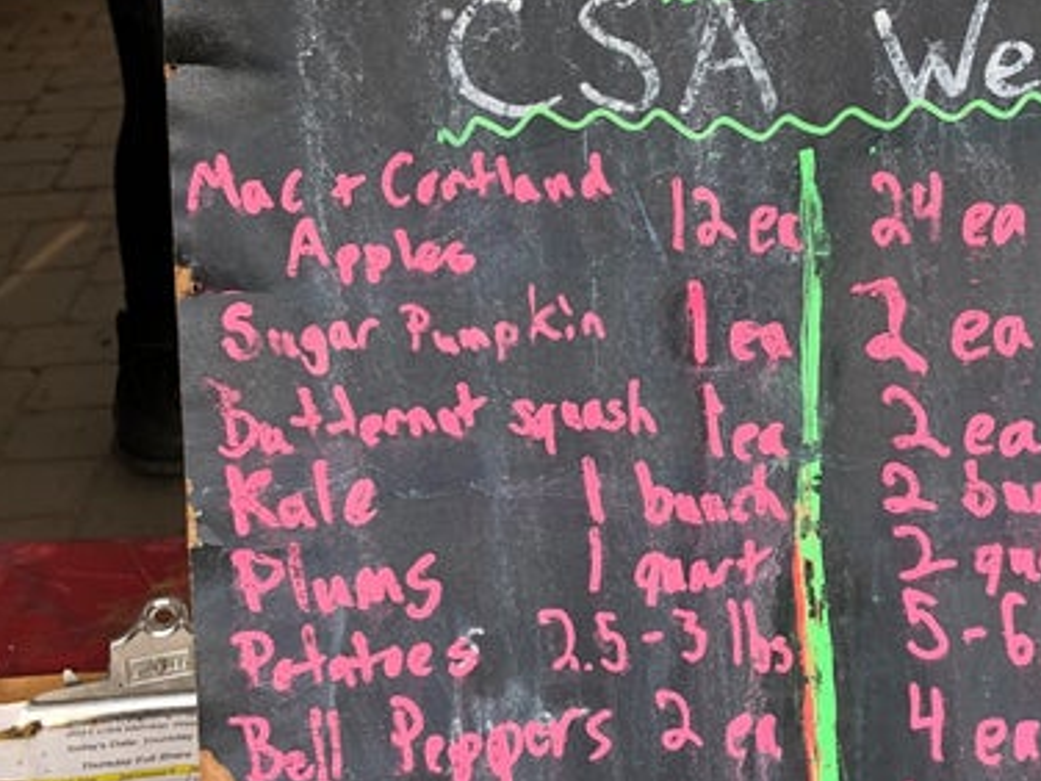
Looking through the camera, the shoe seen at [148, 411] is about 2.45 metres away.
